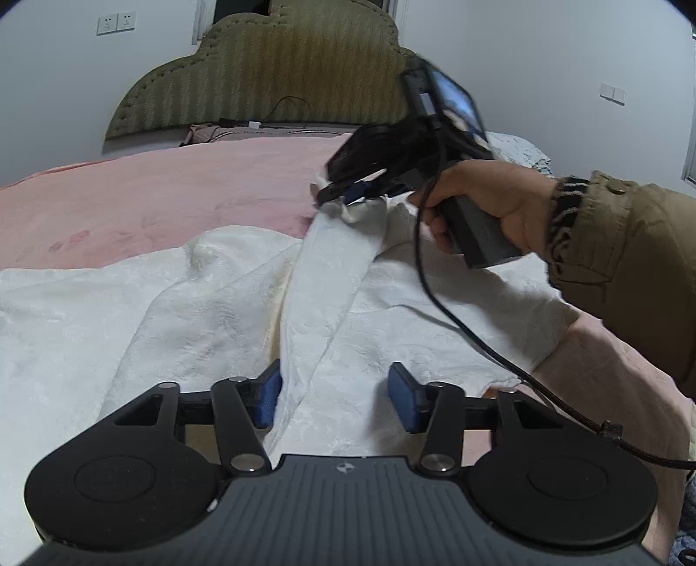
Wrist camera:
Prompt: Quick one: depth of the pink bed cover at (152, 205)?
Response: approx. 29.6 cm

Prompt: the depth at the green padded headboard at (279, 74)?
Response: approx. 123.7 cm

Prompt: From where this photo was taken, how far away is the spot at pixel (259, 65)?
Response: approx. 116.2 cm

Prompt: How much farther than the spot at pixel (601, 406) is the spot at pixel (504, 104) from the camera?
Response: approx. 148.8 cm

